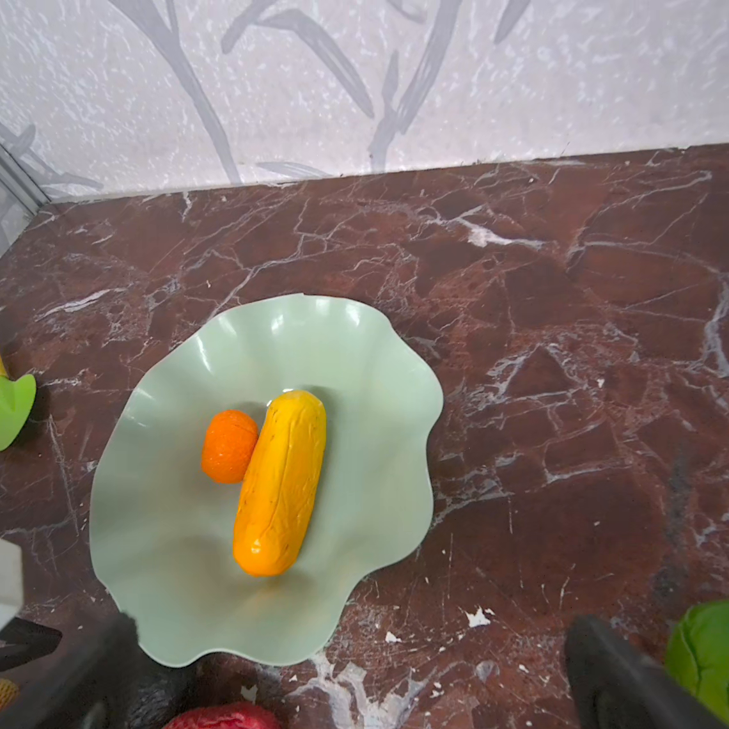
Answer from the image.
Input: Alignment check: must the small orange ball move left or right in the picture to be in line with the fixed gripper?
(A) left
(B) right
Output: B
Input: Horizontally in the image, which side of the elongated yellow-orange fruit at (x=281, y=482) is the gripper on?
(A) left
(B) right
Output: B
Input: If the gripper moves 78mm straight forward, do its fingertips undershoot the position level with the small orange ball?
(A) No
(B) Yes
Output: B
Input: do the fingertips overshoot the elongated yellow-orange fruit at (x=281, y=482) when the gripper goes 80mm forward?
(A) Yes
(B) No
Output: B
